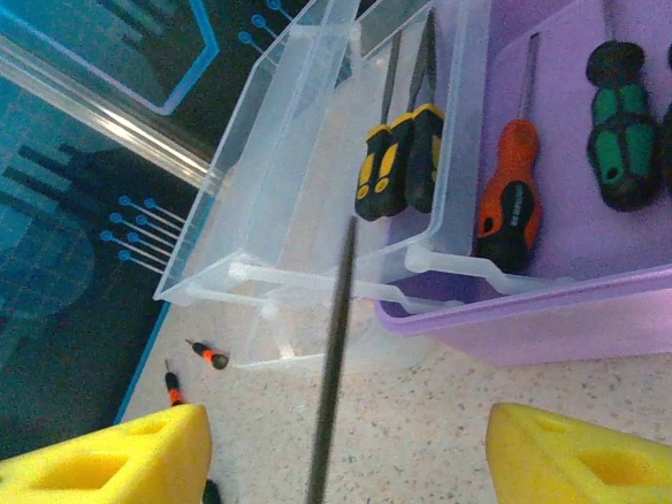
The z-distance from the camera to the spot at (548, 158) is 258 mm.
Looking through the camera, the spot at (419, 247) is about 164 mm away.
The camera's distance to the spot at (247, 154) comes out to 289 mm.
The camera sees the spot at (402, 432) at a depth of 253 mm.
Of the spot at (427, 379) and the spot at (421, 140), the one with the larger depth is the spot at (427, 379).
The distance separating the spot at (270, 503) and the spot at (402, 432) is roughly 126 mm.
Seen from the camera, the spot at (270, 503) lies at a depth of 311 mm.
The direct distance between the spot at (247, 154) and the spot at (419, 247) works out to 164 mm.
